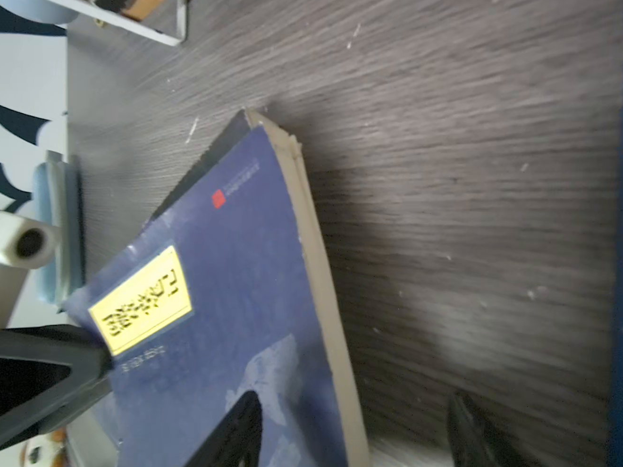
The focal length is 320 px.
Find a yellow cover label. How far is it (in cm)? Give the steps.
Pixel: (140, 300)
Edges: (128, 278), (161, 330)
Size in the image = sqrt((161 - 128)^2 + (330 - 278)^2) = 62 px
Physical size ≈ 3.3 cm
Distance = focal length * physical size / size in the image = 320 * 3.3 / 62 = 17.0 cm
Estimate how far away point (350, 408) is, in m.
0.090
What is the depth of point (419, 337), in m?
0.105
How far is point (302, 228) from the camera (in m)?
0.105
